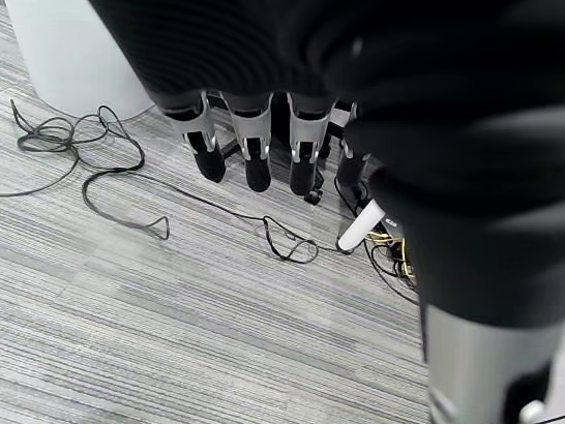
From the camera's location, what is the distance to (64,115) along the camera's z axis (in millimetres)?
846

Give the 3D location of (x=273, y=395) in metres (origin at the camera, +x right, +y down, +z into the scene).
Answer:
(-0.015, 0.318, 0.537)

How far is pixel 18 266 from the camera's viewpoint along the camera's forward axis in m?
0.532

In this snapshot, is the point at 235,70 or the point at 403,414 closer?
the point at 235,70

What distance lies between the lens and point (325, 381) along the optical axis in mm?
592

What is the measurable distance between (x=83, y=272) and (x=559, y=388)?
0.933 metres

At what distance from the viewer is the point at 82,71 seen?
2.561ft

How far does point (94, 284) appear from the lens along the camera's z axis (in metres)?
0.559

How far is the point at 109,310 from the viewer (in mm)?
538

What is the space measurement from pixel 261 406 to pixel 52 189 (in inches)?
23.13

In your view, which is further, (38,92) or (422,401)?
(38,92)

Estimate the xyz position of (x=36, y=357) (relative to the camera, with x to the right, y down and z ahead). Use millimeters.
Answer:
(-353, 209, 455)

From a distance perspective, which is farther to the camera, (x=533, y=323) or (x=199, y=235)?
(x=199, y=235)

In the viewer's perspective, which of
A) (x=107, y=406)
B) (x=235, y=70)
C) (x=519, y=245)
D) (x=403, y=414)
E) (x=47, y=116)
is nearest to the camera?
(x=519, y=245)

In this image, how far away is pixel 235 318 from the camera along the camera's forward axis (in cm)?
61.6

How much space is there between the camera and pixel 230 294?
0.652m

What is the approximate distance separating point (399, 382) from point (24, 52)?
1.106 metres

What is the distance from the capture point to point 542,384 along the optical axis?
6.7cm

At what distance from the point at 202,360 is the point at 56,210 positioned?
408 mm

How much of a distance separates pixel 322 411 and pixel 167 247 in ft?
1.435

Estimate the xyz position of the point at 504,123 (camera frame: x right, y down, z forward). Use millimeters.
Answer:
(32, -13, 47)

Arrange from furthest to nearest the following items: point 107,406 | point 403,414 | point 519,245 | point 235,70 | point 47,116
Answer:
1. point 47,116
2. point 403,414
3. point 107,406
4. point 235,70
5. point 519,245

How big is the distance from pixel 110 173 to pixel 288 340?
1.822 ft
